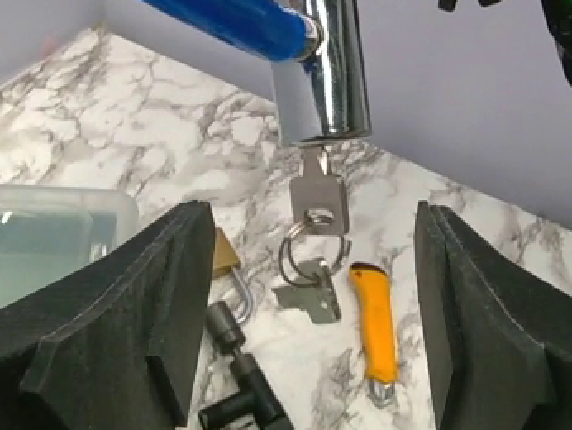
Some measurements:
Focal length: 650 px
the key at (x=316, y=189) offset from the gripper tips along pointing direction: 0.5 inches
